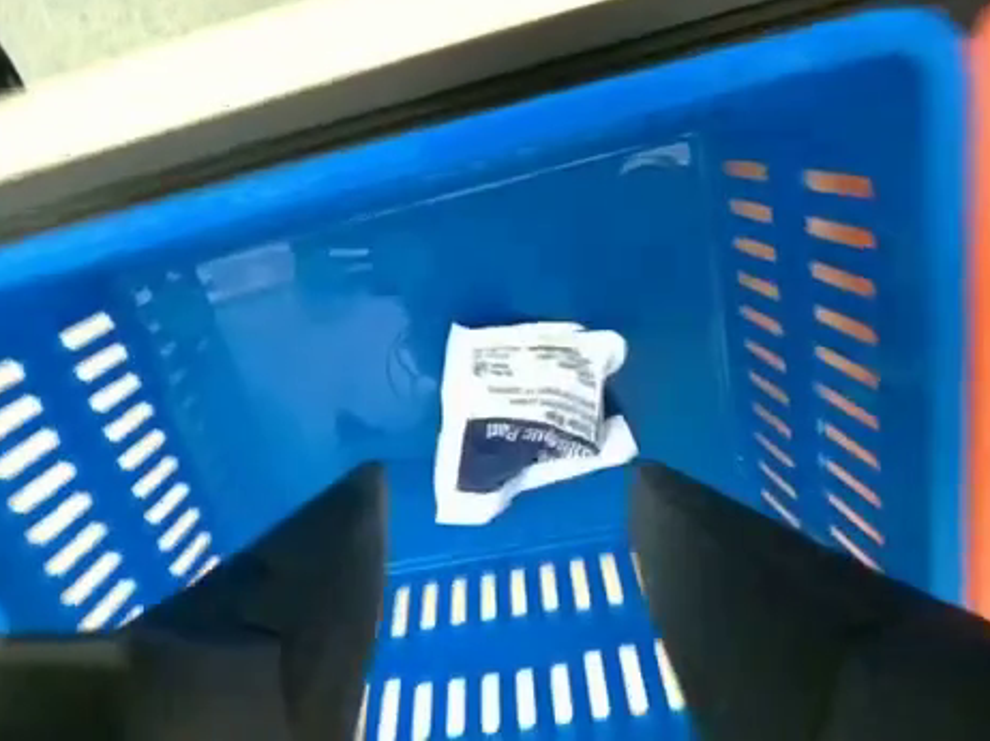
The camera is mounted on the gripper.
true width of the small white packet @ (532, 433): 39 mm
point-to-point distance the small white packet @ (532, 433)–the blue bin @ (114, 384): 87 mm
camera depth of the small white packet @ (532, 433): 145 mm
